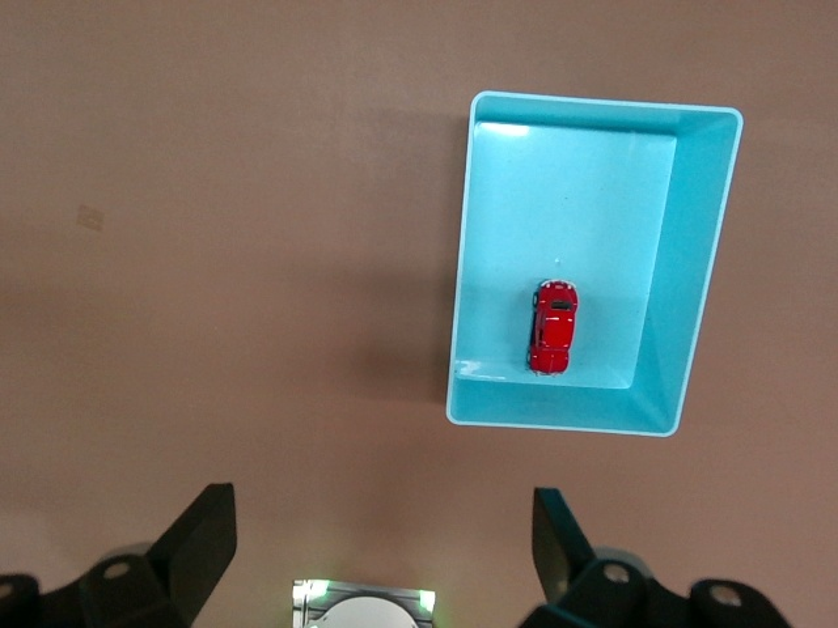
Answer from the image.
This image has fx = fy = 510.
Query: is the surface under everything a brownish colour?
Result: yes, it's a brownish surface.
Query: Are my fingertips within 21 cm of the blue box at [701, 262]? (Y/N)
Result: N.
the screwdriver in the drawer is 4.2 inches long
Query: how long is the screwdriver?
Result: the screwdriver is 4.2 inches long.
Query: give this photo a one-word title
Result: parked
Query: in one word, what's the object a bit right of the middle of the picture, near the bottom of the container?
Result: car
